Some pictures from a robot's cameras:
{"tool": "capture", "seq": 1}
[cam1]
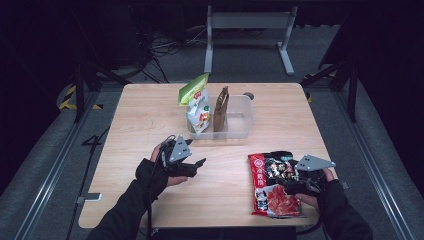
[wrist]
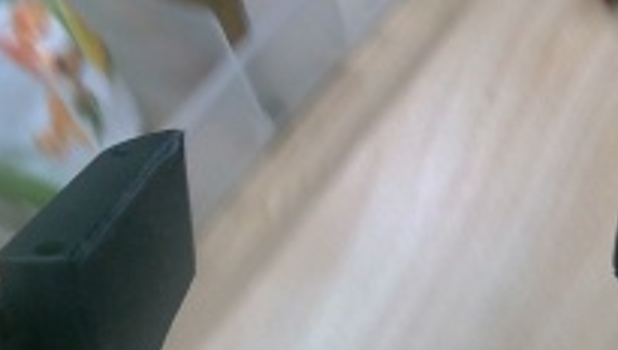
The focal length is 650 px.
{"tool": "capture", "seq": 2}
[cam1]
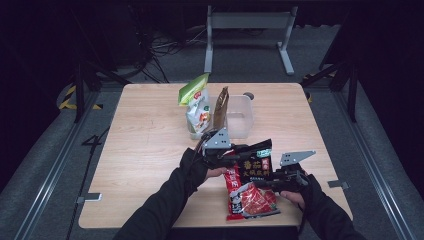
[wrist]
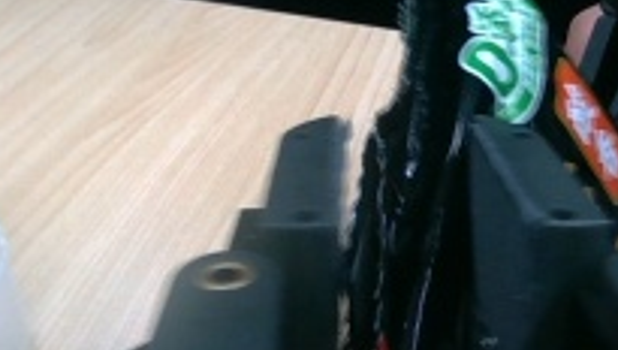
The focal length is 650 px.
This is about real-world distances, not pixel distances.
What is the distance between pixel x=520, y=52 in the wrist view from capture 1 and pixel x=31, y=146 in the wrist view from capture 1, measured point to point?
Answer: About 17.9 centimetres
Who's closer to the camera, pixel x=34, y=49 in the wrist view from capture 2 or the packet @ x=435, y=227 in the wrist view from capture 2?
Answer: The packet @ x=435, y=227 in the wrist view from capture 2
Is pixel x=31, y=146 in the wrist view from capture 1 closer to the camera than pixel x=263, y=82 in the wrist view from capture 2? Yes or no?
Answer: Yes
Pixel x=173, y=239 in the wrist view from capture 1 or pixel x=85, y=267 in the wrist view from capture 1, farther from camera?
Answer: Pixel x=173, y=239 in the wrist view from capture 1
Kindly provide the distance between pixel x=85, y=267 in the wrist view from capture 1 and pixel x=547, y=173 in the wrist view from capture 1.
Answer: About 17.8 centimetres
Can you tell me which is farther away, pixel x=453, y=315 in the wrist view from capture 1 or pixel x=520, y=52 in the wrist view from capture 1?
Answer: Pixel x=520, y=52 in the wrist view from capture 1
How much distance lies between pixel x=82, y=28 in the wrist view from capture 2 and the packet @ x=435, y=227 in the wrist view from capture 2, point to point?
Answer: About 39.1 centimetres
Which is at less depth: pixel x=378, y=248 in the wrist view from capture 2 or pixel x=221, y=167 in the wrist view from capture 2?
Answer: Pixel x=378, y=248 in the wrist view from capture 2
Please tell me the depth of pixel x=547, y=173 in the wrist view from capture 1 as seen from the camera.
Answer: About 21.7 centimetres
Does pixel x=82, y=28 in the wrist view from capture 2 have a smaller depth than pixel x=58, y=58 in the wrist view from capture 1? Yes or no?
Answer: No
